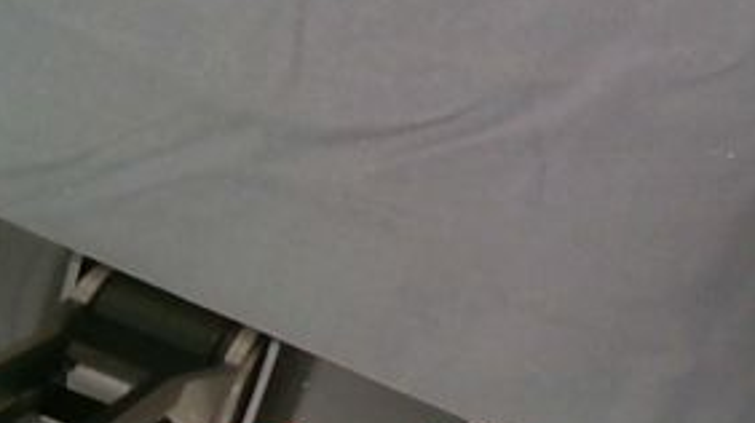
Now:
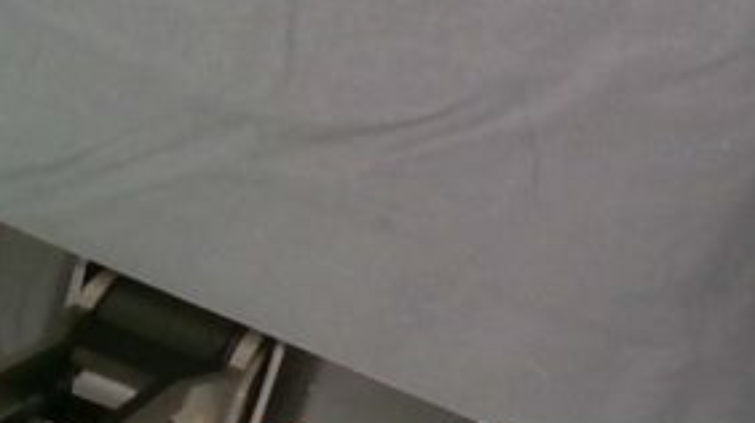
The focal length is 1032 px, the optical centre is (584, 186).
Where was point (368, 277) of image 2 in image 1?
[372, 279]
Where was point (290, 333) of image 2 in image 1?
[292, 334]
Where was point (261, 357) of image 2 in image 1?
[256, 353]
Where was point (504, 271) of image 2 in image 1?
[508, 276]
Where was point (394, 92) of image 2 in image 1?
[402, 96]
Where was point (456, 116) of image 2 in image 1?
[463, 120]
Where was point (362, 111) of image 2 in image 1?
[369, 114]
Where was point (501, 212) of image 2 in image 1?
[507, 217]
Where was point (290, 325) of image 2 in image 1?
[292, 326]
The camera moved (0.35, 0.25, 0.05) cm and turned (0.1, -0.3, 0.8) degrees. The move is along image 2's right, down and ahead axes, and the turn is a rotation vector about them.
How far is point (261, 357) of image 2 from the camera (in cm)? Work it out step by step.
In image 1: (256, 353)
Lens distortion: small
With the camera's turn undone = (256, 353) rotated by (-0.1, 0.3, -0.8) degrees = (264, 359)
Shift in x = 264 − 261 = 3 px, too small to triangulate
Depth by eye ≈ 95.6 cm
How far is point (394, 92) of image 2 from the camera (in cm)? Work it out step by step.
In image 1: (402, 96)
Lens distortion: small
With the camera's turn undone = (402, 96) rotated by (-0.1, 0.3, -0.8) degrees = (406, 100)
Shift in x = 406 − 394 = 12 px
Pixels from centre = 406 − 584 = -178 px
Depth = (focal length × move right − pixels from centre × move ahead) ÷ shift = (1032 × 0.35 − (-178) × 0.05) ÷ 12 = (361.2 − (-8.9)) ÷ 12 = 370.1 ÷ 12 = 30.8 cm
